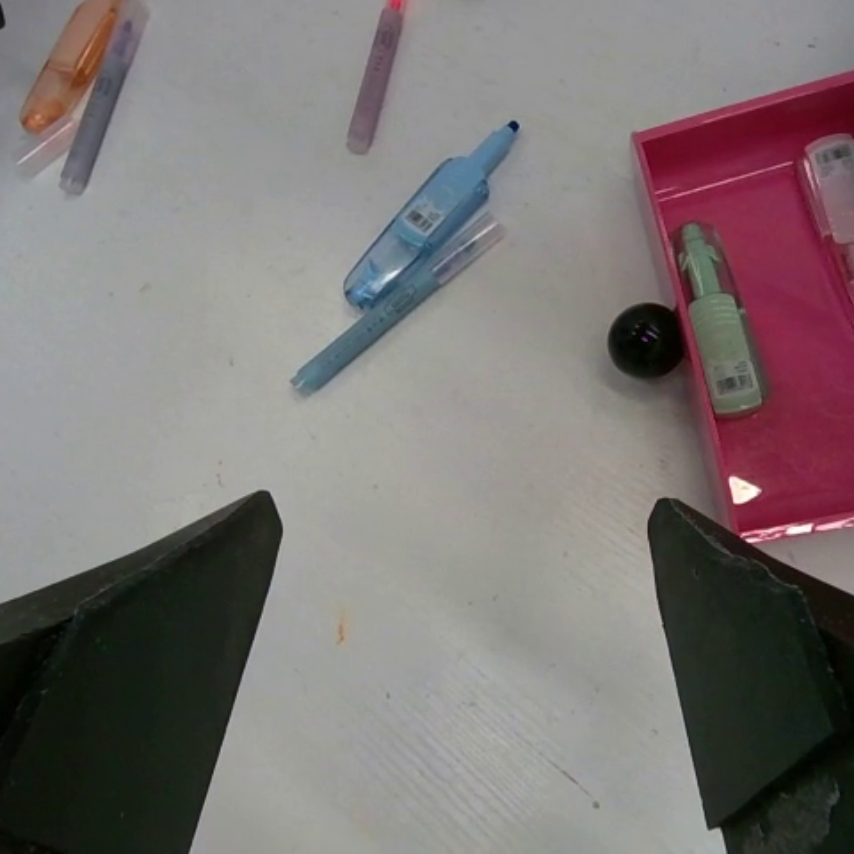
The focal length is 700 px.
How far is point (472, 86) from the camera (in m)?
0.349
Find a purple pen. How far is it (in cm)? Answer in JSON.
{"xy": [370, 98], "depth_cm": 35.1}
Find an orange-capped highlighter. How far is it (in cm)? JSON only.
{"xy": [70, 70], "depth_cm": 38.0}
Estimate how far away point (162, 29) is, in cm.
39.2
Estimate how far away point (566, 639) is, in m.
0.277
